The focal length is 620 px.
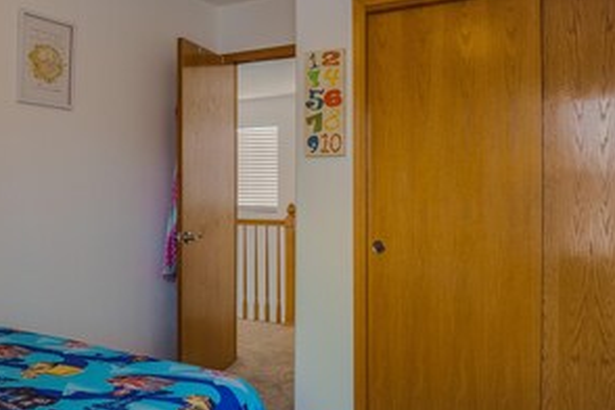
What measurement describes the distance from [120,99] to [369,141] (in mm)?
1400

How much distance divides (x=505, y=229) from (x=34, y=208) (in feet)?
7.13

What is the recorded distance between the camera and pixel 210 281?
12.7ft

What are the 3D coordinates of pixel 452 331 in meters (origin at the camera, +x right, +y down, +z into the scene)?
(0.65, 0.58, 3.03)

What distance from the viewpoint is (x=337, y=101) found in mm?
3127

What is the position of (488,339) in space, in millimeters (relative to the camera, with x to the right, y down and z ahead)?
(787, 597, 2968)

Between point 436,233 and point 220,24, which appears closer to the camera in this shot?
point 436,233

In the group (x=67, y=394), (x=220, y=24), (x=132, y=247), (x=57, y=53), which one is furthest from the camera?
(x=220, y=24)

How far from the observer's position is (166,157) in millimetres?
3780

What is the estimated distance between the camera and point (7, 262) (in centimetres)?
272

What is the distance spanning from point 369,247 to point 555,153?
3.02 feet

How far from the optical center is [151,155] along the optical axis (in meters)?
3.65

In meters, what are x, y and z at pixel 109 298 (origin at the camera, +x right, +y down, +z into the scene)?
(-1.09, 0.51, 3.32)

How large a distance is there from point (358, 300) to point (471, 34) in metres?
1.35

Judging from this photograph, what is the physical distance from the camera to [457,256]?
300cm

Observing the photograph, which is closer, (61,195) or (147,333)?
(61,195)

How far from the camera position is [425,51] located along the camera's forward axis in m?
3.03

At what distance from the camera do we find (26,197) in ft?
9.23

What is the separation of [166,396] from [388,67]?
198 centimetres

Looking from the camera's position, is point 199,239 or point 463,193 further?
point 199,239

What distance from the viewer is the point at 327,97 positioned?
3.14 meters

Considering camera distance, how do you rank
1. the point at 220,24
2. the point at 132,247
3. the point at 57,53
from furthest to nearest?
1. the point at 220,24
2. the point at 132,247
3. the point at 57,53

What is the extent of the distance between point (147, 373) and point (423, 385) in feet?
5.12
